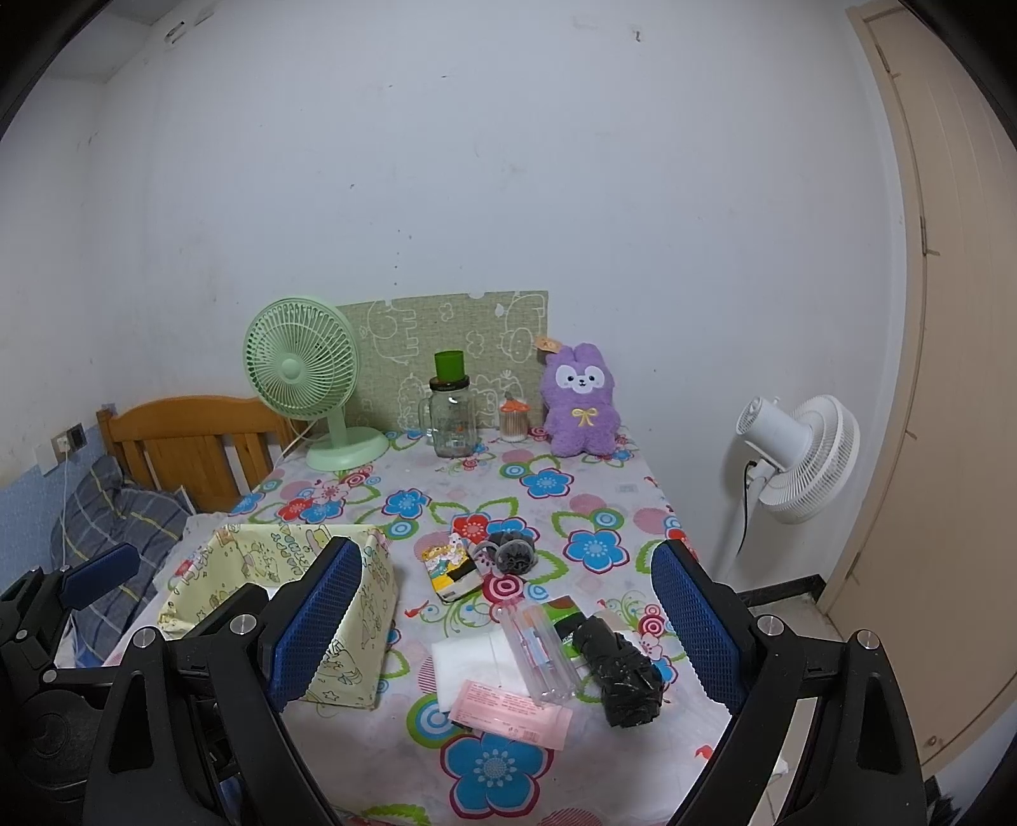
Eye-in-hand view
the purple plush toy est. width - 12 centimetres
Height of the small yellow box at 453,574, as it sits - 3 centimetres
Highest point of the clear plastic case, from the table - 4 centimetres
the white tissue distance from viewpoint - 30 centimetres
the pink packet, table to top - 2 centimetres
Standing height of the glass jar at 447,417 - 13 centimetres
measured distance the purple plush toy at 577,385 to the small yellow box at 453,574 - 43 centimetres
